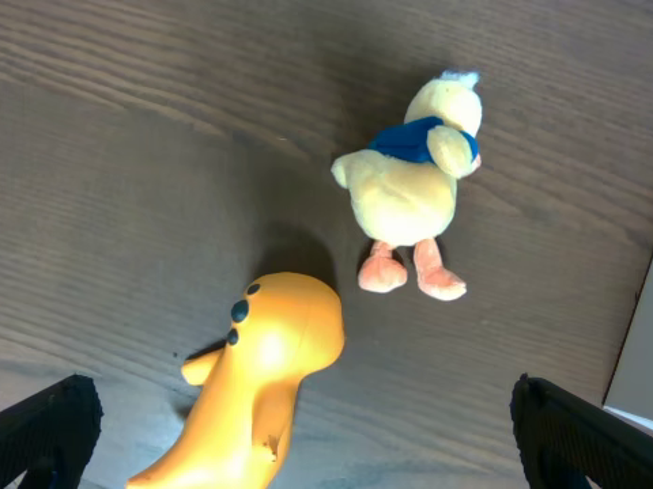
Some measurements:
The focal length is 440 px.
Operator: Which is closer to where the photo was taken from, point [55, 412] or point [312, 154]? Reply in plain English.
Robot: For point [55, 412] versus point [312, 154], closer to the camera is point [55, 412].
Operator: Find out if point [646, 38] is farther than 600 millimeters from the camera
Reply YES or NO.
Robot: NO.
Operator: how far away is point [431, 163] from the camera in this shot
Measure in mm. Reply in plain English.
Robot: The camera depth at point [431, 163] is 263 millimeters.
